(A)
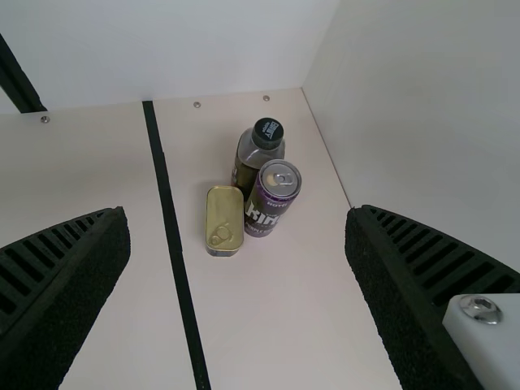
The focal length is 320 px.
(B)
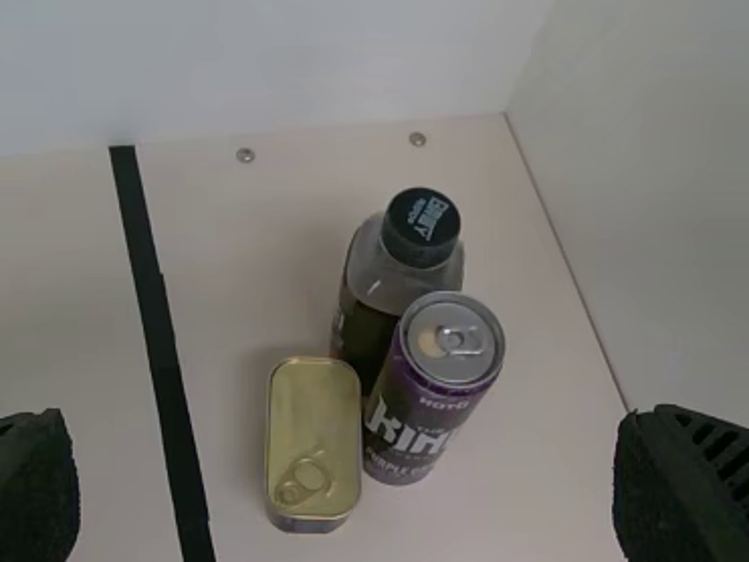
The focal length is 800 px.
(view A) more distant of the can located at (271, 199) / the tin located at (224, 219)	tin
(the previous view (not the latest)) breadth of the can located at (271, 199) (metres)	0.051
